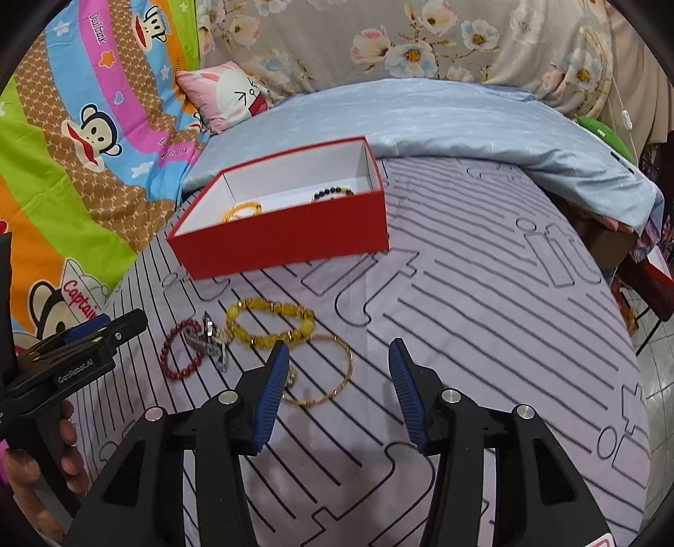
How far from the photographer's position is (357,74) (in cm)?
86.0

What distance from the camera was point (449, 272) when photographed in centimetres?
21.5

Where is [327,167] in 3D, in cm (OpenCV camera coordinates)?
(-1.6, -17.1, 35.8)

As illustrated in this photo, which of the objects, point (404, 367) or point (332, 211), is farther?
point (332, 211)

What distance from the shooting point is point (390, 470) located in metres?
0.124

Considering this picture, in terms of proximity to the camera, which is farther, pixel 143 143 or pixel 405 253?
pixel 143 143

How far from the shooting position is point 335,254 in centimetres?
25.2

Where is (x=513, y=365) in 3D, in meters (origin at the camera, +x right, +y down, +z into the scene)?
(0.123, 0.057, 0.147)

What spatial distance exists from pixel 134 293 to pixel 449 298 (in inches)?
15.42

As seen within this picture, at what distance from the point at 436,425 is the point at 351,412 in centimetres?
10.0

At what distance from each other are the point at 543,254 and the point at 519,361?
12.6cm

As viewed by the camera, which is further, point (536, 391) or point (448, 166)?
point (448, 166)

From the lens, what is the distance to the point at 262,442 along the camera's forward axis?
2.66 inches

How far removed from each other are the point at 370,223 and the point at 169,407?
0.796 feet

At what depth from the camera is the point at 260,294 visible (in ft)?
0.795

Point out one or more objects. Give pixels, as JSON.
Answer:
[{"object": "thin gold bangle", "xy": [333, 370]}]

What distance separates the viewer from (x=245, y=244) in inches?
9.43

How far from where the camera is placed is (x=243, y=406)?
0.074 meters
